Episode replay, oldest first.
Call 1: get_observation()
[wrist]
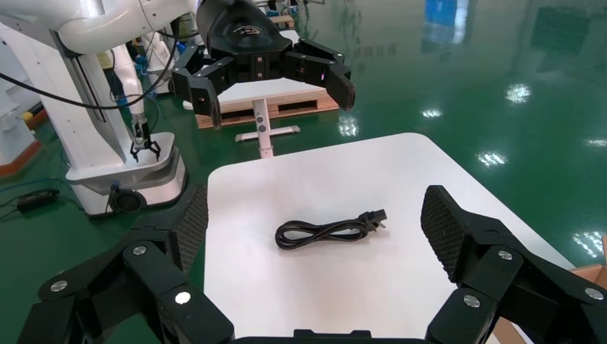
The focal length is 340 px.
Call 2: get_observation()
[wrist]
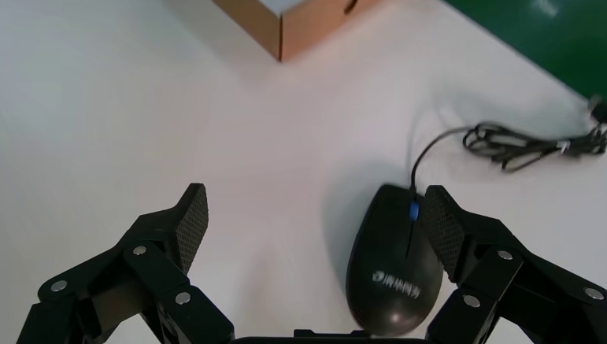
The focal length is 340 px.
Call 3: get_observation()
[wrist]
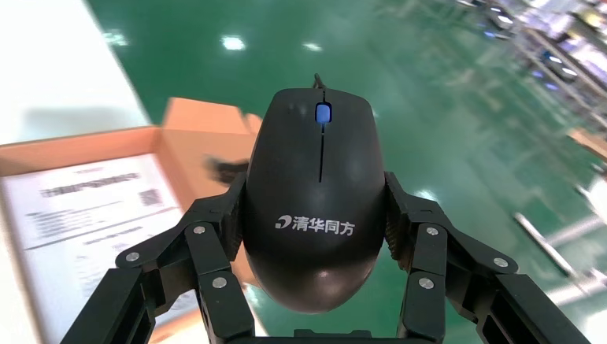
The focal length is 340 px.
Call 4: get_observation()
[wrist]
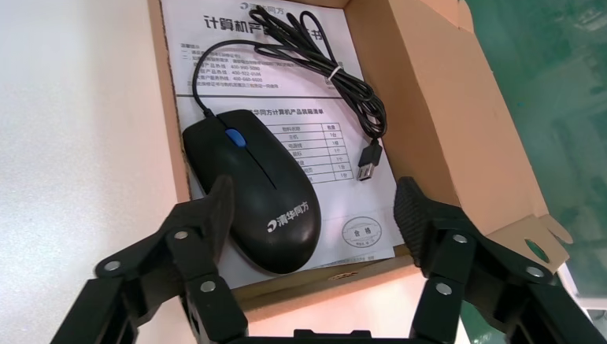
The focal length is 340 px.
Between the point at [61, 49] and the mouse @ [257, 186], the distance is 15.2 centimetres.
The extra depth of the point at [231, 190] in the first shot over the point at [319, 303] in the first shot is 23.3 centimetres.
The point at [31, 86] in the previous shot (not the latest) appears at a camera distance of 44.4 centimetres.
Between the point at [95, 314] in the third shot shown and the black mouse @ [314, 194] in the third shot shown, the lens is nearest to the point at [95, 314] in the third shot shown.
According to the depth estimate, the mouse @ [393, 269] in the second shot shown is 22.0 centimetres from the camera.
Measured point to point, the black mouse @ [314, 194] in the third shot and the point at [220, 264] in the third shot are 4.3 centimetres apart.
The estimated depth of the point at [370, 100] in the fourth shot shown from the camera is 26.5 centimetres.
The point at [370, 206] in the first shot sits 69.0 centimetres from the camera.
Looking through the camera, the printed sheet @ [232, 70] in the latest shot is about 24.5 centimetres away.
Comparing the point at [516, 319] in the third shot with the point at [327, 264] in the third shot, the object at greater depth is the point at [327, 264] in the third shot.
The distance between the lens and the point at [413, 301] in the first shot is 51.2 centimetres.
